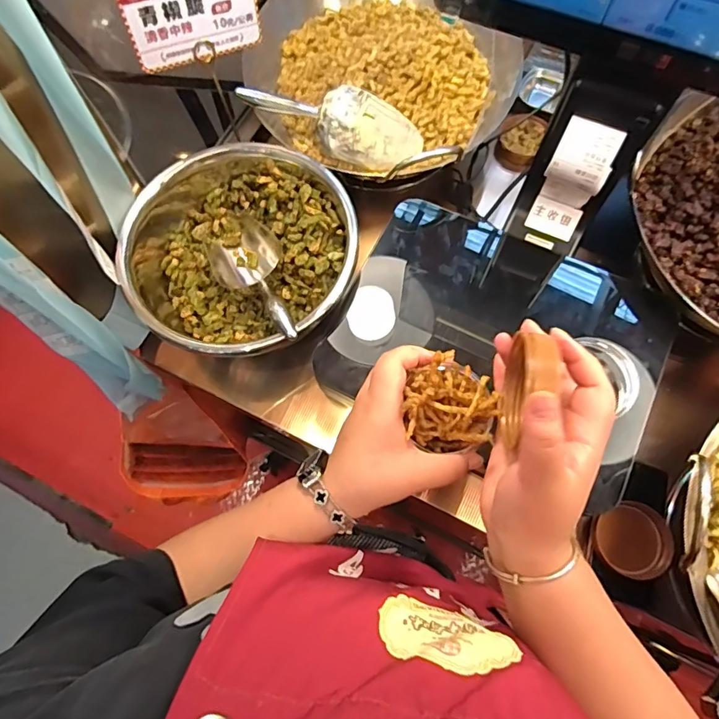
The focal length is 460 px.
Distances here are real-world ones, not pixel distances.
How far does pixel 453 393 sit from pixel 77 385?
1.719 meters

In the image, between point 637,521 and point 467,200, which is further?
point 467,200

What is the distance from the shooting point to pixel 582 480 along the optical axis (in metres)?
0.289

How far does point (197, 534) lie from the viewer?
0.378 metres

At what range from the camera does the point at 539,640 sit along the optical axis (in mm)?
294

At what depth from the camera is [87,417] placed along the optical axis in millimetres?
1655

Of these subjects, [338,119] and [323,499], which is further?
[338,119]

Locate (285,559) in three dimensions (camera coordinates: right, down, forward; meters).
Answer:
(-0.049, 0.133, 0.308)

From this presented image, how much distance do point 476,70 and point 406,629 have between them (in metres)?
0.680

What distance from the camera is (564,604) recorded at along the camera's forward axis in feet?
0.959

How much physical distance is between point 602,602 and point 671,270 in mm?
399

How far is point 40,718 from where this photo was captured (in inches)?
7.75

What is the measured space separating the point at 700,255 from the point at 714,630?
38.3 cm

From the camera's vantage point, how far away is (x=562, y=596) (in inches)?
11.55

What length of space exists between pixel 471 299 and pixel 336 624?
0.396 m

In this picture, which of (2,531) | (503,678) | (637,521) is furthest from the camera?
(2,531)

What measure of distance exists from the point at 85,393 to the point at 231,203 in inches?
53.80

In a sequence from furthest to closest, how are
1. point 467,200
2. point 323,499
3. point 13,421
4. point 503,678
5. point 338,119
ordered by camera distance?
point 13,421, point 467,200, point 338,119, point 323,499, point 503,678

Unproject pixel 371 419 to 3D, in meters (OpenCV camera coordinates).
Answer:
(0.009, 0.045, 0.347)

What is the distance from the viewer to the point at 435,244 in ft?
1.924

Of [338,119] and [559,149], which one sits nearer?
[559,149]

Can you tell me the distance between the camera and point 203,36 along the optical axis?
520 mm

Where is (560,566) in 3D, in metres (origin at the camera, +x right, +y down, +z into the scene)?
(0.128, 0.132, 0.295)
